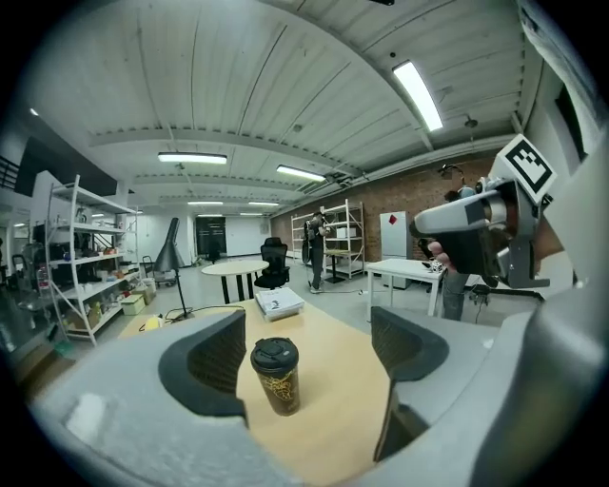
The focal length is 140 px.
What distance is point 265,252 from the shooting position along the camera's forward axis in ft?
7.862

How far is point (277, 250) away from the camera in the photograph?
7.834ft

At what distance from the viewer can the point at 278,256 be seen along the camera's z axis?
2.384 m

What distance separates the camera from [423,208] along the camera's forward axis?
7.674 feet

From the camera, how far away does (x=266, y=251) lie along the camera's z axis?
239.5 cm

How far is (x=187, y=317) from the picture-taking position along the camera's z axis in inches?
20.64
